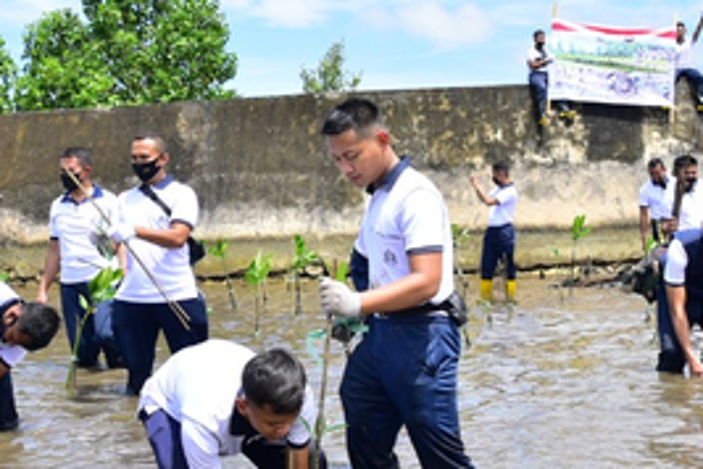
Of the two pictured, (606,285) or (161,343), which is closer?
(161,343)

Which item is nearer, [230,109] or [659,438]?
[659,438]

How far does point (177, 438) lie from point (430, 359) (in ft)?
3.68

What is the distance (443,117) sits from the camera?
18.2 meters

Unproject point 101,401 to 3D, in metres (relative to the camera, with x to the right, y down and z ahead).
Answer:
(-1.63, 1.09, 8.73)

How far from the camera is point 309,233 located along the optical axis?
17.9 metres

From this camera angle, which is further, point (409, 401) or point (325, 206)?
point (325, 206)

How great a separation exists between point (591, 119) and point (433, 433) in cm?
1279

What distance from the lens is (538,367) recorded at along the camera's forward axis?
377 inches

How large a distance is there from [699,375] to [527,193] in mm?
9148

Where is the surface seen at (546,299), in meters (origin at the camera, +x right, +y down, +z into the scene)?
(2.14, 0.70, 14.57)

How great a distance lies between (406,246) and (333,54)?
146ft

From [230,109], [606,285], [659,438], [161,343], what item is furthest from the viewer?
[230,109]

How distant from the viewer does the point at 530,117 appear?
58.9 ft

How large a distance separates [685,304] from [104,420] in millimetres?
3945

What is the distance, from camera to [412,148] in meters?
18.2

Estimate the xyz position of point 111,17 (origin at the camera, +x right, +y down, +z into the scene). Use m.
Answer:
(-6.05, -5.49, 33.50)

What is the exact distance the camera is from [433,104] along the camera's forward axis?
18.3 meters

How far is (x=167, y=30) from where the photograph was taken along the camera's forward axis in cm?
3349

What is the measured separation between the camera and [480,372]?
9460 millimetres

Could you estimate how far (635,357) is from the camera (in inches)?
389

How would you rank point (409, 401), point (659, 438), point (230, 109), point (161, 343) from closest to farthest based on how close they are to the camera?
point (409, 401) < point (659, 438) < point (161, 343) < point (230, 109)

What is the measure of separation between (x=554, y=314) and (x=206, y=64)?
72.6 ft
